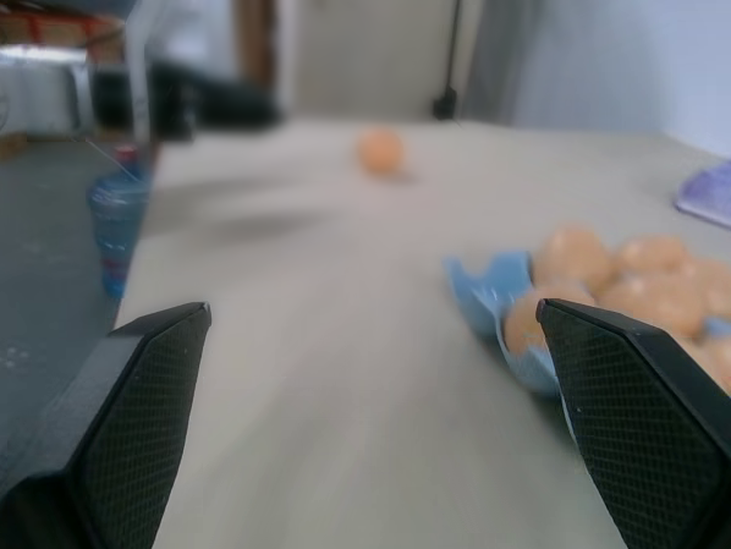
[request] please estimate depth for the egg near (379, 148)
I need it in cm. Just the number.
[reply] 48.3
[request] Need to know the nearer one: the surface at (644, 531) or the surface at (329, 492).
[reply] surface at (644, 531)
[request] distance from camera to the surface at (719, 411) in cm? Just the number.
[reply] 6.2
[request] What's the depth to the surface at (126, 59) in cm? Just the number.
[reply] 30.4
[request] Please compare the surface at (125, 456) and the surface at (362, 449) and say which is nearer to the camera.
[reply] surface at (125, 456)
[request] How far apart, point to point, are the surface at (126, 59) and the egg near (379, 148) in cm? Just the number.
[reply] 24.5
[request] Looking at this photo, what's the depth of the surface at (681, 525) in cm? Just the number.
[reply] 6.2
